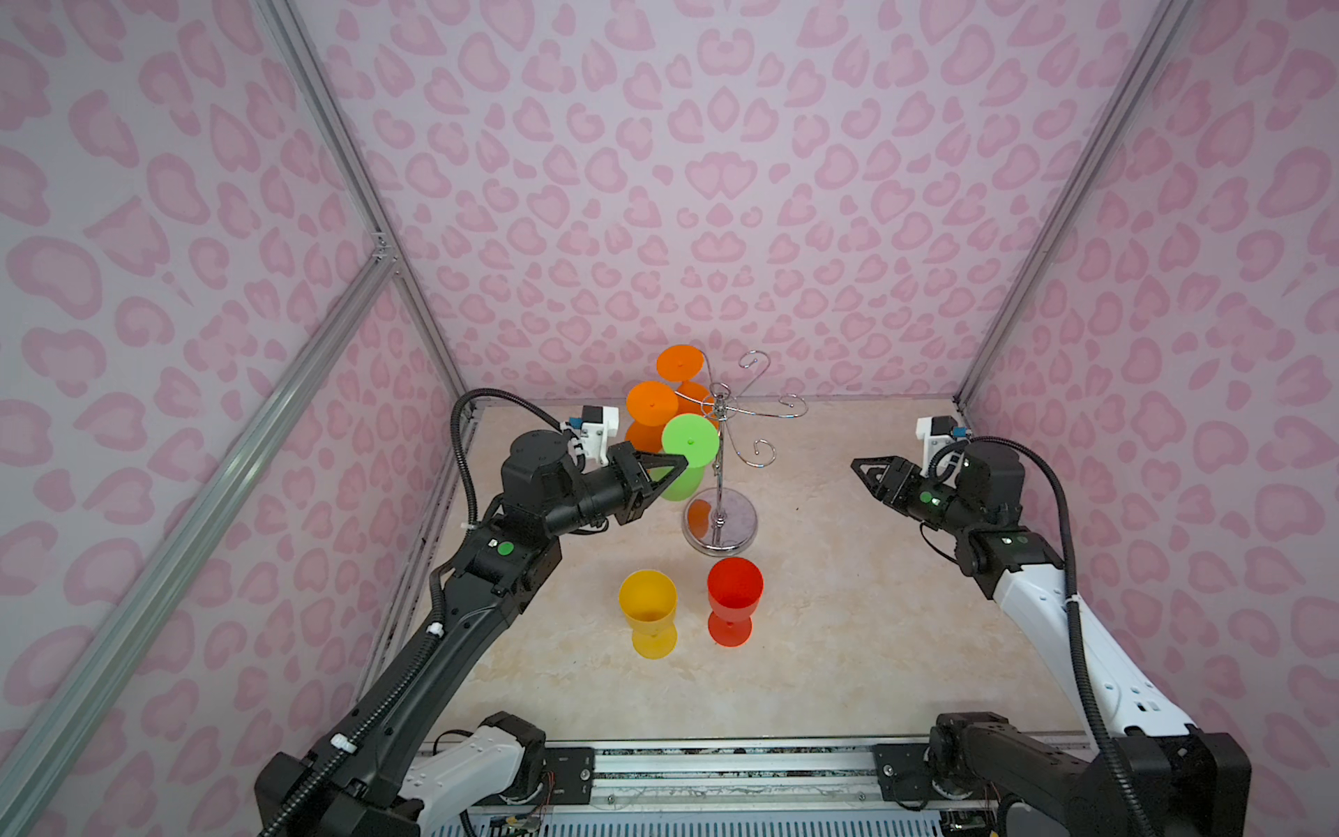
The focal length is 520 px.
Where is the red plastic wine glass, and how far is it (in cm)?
(734, 586), 76.4 cm
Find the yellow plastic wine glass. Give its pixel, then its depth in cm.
(646, 597), 80.4 cm
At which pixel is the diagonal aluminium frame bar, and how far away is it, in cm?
(279, 416), 67.2 cm
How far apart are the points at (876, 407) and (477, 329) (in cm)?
91.1
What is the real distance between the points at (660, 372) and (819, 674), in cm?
54.7
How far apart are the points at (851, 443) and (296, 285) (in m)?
1.037
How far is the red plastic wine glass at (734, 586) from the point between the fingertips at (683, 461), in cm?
22.2
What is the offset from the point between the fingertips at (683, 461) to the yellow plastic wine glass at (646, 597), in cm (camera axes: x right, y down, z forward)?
-5.8, 21.4, 13.5
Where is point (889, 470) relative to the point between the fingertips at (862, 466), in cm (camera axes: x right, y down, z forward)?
1.5, 0.2, -7.0
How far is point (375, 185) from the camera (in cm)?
87.6
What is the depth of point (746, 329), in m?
1.119
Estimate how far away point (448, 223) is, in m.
0.933
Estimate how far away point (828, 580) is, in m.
0.942
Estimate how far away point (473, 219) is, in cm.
93.0
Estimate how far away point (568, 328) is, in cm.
111.3
